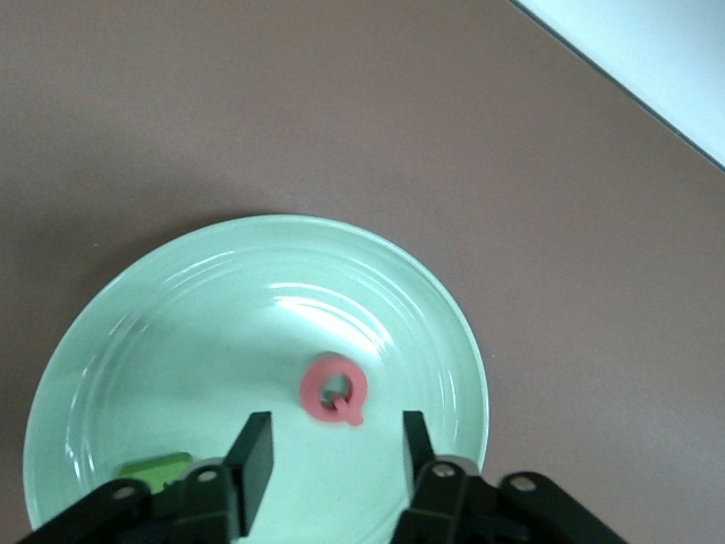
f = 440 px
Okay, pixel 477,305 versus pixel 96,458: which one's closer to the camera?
pixel 96,458

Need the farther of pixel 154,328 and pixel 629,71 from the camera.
pixel 629,71

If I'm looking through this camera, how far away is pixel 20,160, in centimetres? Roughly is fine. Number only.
17

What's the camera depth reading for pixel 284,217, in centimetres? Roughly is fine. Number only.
18

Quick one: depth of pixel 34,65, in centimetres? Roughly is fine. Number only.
17

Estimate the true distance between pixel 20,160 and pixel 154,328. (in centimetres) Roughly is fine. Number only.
8

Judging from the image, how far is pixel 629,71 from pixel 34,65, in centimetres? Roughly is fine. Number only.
31

